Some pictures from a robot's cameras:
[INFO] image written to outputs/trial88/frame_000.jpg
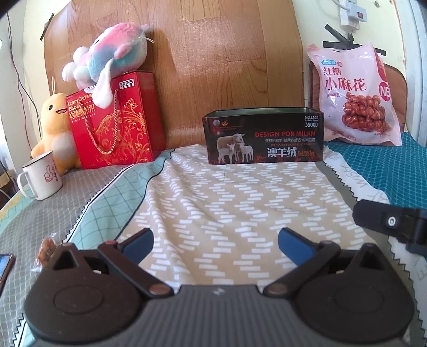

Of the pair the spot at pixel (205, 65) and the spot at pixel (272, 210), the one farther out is the spot at pixel (205, 65).
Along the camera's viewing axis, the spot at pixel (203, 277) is 14 centimeters out.
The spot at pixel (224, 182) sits 28 centimeters from the camera.
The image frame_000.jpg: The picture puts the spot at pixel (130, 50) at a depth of 29 centimeters.
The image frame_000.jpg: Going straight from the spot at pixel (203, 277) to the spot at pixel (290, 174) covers 19 centimeters.
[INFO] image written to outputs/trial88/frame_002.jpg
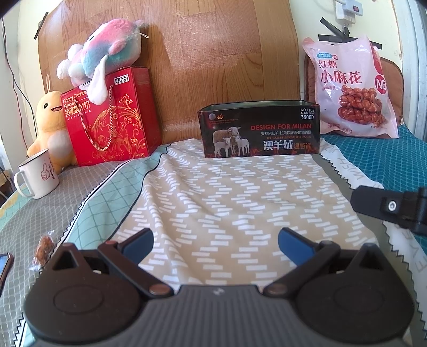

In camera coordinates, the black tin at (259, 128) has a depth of 30 centimeters.
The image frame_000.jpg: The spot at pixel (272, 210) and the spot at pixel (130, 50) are 37 centimeters apart.
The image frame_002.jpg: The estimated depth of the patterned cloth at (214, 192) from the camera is 24 centimeters.
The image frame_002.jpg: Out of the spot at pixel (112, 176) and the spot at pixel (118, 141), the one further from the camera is the spot at pixel (118, 141).
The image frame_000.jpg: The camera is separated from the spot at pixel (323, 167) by 28 centimeters.
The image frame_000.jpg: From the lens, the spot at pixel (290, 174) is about 27 centimeters away.
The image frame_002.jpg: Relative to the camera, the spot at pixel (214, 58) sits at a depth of 39 centimeters.
